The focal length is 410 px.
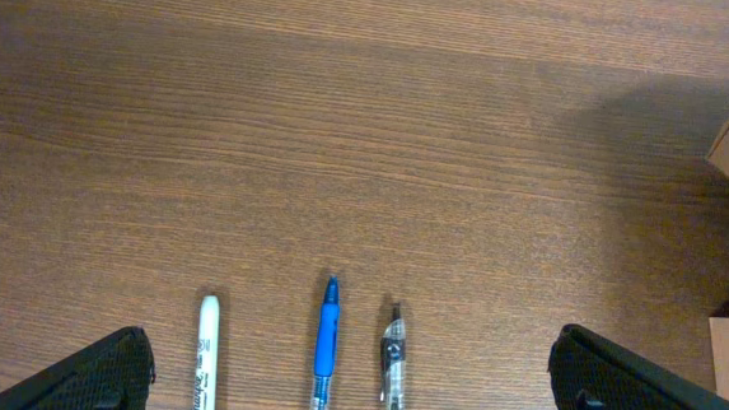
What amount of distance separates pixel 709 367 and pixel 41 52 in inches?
19.36

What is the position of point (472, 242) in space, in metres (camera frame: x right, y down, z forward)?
(0.070, 0.024, 0.269)

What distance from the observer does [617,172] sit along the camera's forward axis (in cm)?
28.6

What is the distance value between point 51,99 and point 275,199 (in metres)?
0.172

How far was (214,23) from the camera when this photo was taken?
298 mm

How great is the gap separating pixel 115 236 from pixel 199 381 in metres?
0.106

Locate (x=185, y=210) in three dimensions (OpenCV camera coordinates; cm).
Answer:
(-11.6, 0.4, 26.5)

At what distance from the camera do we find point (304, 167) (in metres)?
0.276

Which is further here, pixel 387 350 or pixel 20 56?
pixel 20 56

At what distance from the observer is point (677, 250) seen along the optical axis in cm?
27.5

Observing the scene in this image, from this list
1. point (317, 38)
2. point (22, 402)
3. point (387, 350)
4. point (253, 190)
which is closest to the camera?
point (22, 402)

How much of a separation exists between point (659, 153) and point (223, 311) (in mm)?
314

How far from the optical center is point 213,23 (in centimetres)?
29.8

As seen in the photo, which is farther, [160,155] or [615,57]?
[615,57]

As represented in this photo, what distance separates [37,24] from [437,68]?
0.291 m

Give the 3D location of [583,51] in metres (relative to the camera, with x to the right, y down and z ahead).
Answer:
(0.163, -0.114, 0.307)

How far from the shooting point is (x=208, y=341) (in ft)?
0.784

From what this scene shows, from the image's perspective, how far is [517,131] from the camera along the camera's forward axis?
0.949 feet

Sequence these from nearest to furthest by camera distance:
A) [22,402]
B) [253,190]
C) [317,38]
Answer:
1. [22,402]
2. [253,190]
3. [317,38]

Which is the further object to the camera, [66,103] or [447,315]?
[66,103]

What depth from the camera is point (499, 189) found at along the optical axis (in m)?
0.279

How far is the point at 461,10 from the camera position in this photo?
1.018ft

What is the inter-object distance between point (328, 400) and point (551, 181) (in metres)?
0.201
